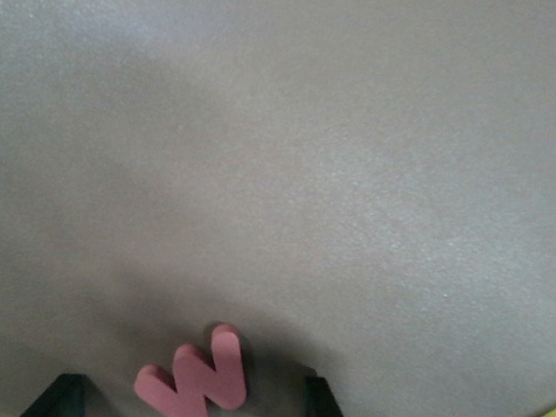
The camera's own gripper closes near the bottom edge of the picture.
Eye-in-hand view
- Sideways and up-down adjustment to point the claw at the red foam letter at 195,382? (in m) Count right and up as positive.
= (0.002, 0.017)
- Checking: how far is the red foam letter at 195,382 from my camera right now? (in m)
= 0.142
